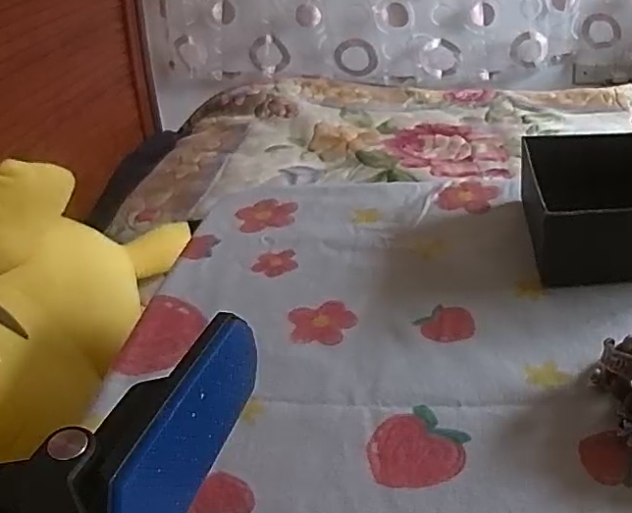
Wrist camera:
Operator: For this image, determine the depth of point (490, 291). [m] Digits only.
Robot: 0.385
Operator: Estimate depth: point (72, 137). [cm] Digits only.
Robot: 108.4
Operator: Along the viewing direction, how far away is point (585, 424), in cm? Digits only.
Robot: 27.9
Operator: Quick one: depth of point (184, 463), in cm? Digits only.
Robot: 9.5
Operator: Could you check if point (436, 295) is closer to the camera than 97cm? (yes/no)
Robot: yes
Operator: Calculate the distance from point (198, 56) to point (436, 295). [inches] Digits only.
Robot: 82.7
